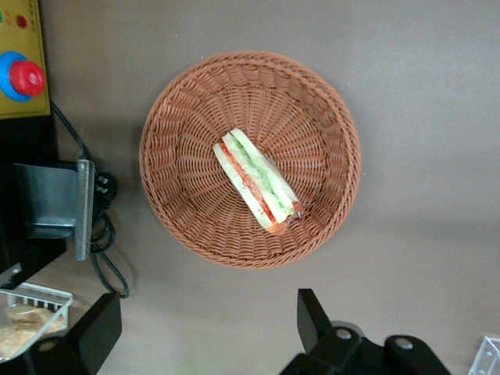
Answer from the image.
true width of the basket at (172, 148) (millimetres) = 290
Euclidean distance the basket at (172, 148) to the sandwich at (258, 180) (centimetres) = 15.0
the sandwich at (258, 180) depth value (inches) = 14.4
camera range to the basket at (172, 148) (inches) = 17.2
